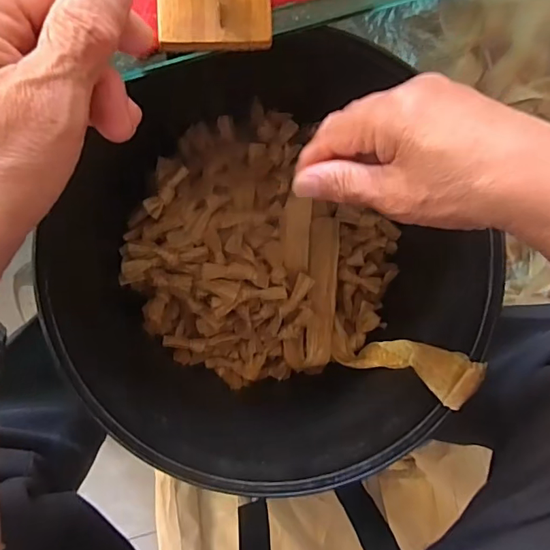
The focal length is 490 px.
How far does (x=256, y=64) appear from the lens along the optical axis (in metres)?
0.523

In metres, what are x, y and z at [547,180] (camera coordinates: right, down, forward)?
(0.117, -0.041, 0.213)

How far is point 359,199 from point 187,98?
0.299 metres

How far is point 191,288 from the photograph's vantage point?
50.7 cm

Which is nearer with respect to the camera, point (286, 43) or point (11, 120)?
point (11, 120)

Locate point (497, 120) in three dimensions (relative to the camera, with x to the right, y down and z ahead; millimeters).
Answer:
(101, -71, 225)

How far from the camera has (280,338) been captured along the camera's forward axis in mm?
536

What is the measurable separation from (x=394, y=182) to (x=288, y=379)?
367mm

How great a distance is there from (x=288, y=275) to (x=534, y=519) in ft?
0.979

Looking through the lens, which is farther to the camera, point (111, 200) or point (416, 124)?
point (111, 200)

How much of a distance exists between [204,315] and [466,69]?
1.321ft

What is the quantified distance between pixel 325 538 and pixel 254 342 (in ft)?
1.345

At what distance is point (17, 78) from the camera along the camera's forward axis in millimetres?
163

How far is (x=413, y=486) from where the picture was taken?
76.8cm

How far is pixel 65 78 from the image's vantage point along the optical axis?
0.171 meters

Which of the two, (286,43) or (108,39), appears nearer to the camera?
(108,39)

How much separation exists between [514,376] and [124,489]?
616 millimetres

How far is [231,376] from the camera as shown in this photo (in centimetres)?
55.8

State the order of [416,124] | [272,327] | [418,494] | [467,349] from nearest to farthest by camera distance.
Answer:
[416,124] → [467,349] → [272,327] → [418,494]

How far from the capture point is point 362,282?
55.0 cm

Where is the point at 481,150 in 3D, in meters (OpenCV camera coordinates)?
(0.092, -0.056, 0.221)

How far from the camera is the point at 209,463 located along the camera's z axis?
378mm

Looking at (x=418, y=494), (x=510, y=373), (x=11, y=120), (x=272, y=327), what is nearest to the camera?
(x=11, y=120)
